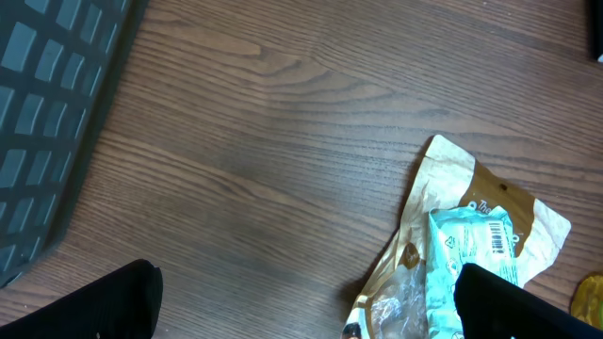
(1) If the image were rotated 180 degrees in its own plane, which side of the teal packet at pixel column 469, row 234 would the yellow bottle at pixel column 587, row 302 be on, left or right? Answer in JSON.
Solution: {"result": "left"}
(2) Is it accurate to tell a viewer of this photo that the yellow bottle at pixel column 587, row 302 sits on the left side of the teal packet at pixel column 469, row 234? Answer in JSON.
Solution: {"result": "no"}
